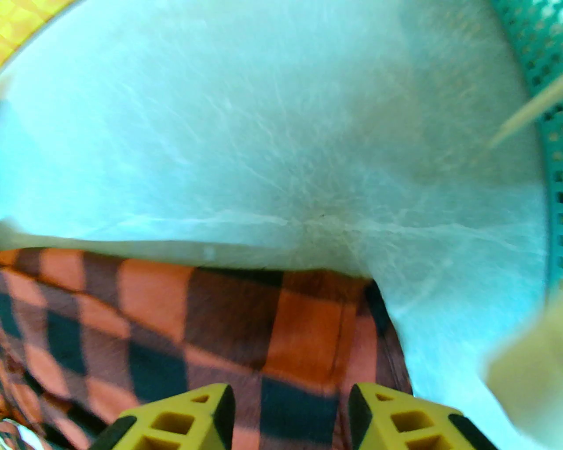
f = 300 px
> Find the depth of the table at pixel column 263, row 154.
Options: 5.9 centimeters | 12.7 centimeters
12.7 centimeters
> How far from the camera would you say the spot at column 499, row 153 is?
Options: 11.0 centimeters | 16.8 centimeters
11.0 centimeters
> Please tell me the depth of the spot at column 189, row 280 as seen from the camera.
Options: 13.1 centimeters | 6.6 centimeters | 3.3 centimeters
13.1 centimeters
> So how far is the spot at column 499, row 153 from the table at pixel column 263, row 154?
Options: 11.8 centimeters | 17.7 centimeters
11.8 centimeters
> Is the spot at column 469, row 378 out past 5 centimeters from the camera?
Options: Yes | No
Yes
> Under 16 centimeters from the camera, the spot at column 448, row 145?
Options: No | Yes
Yes
